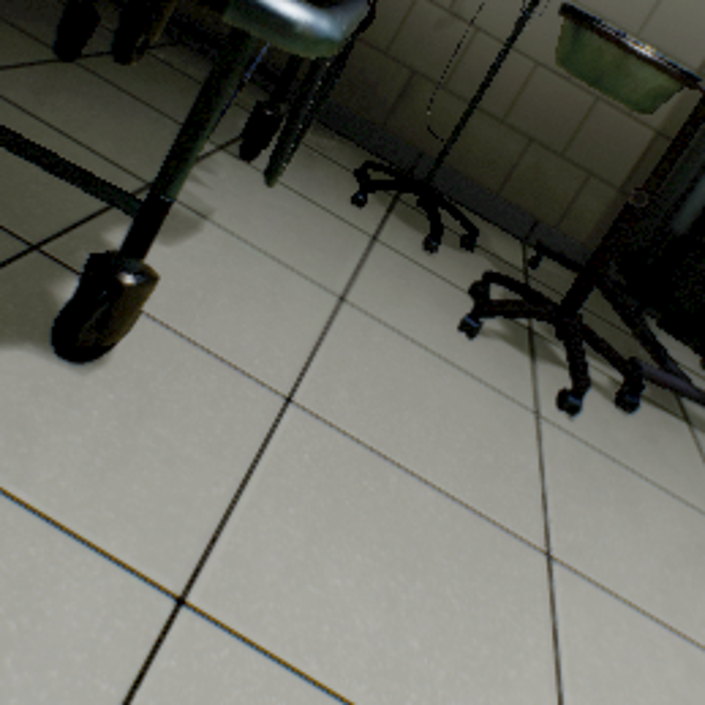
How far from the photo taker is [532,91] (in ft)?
9.95

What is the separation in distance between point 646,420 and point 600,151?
118 centimetres

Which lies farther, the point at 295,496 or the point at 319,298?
the point at 319,298

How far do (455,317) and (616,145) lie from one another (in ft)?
4.15

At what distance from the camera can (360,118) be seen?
124 inches

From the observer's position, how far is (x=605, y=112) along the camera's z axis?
3021 mm

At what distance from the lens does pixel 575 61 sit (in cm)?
197

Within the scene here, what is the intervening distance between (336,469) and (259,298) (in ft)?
1.55

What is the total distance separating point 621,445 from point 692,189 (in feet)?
2.96

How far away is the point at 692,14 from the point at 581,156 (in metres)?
0.63

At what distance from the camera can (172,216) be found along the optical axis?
6.12 feet

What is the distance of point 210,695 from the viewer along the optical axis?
3.25ft

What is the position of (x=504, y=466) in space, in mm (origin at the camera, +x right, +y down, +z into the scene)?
(289, 197, 1718)

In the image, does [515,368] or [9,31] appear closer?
[515,368]

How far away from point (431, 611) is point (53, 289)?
0.75 metres

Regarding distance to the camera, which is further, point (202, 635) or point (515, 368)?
point (515, 368)

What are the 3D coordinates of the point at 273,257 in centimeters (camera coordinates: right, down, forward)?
(-18, -22, 196)

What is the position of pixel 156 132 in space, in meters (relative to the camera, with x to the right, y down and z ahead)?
(-0.52, -0.59, 2.23)

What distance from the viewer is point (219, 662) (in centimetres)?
103

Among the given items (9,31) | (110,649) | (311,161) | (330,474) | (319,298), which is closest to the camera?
(110,649)

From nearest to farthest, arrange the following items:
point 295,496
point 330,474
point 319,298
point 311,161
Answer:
point 295,496, point 330,474, point 319,298, point 311,161

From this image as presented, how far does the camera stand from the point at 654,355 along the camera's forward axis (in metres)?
2.55

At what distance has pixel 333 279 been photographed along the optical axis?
2034 mm
